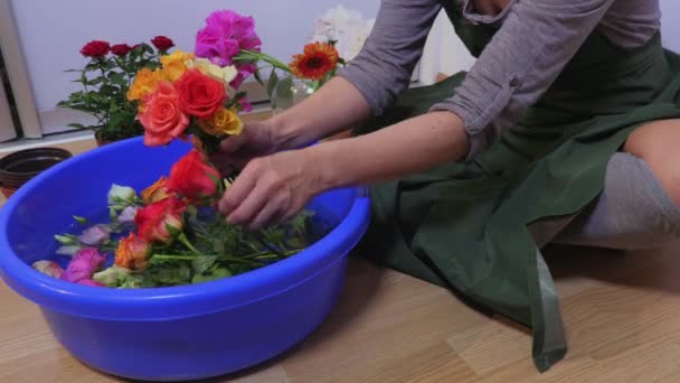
### Is the pink carnation located at (227, 40)'s width bigger than 0.04 metres?
A. Yes B. No
A

